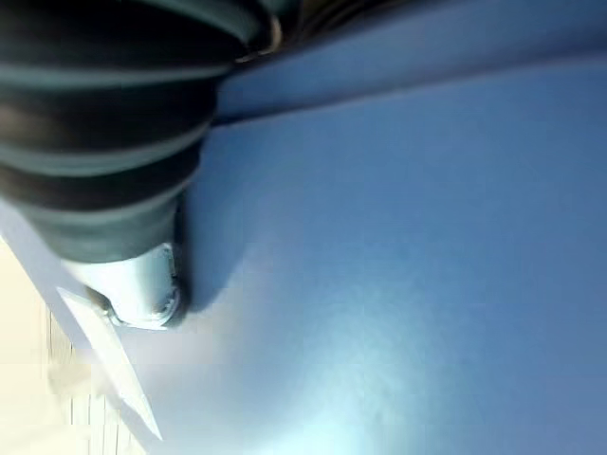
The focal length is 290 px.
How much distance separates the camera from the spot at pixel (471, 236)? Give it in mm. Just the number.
51

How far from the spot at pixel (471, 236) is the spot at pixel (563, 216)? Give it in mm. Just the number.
12

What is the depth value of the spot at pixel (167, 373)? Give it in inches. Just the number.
6.4

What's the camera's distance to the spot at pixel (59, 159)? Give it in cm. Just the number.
6.0

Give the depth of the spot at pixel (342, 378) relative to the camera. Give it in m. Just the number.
0.081

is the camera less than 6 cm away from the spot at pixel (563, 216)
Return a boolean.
true

